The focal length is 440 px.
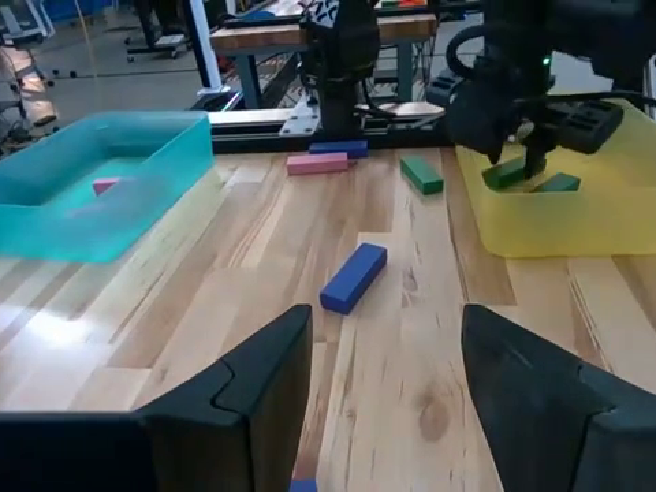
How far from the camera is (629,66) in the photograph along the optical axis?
0.29 m

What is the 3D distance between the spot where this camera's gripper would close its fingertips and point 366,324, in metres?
0.23

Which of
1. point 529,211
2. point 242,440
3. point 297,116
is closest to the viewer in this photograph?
point 242,440

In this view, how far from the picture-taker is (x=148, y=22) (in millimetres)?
5282

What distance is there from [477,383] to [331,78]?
0.52 meters

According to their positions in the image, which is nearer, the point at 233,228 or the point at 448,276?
the point at 448,276

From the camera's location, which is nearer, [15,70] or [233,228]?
[233,228]

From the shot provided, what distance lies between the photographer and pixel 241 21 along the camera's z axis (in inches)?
66.41

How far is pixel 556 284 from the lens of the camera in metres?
0.34

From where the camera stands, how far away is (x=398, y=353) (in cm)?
30.6

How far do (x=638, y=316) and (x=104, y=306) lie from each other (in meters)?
0.42

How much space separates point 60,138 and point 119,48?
5536 millimetres

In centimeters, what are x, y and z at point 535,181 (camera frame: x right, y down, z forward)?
(22.8, -7.1, 47.5)

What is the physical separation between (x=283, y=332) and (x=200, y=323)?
287mm

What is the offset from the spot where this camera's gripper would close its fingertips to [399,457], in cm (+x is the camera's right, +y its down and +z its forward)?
(2.4, 9.8, 13.6)

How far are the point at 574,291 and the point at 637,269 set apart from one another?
63mm

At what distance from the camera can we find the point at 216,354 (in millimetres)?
325

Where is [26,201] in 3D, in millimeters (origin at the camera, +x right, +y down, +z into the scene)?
(-357, -53, 541)

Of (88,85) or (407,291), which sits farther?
(88,85)

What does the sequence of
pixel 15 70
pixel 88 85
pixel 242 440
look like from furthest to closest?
1. pixel 88 85
2. pixel 15 70
3. pixel 242 440

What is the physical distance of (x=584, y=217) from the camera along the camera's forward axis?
34.2 centimetres

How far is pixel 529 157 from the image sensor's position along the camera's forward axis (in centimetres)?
43.4

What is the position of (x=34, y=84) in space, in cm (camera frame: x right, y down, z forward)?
(-270.8, -149.8, 422.1)

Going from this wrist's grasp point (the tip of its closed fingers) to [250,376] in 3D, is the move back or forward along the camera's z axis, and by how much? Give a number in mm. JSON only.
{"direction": "back", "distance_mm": 39}

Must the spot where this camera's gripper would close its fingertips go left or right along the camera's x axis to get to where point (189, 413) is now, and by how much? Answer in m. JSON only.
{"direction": "left", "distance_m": 0.034}

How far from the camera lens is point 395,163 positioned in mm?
556

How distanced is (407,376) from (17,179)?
507mm
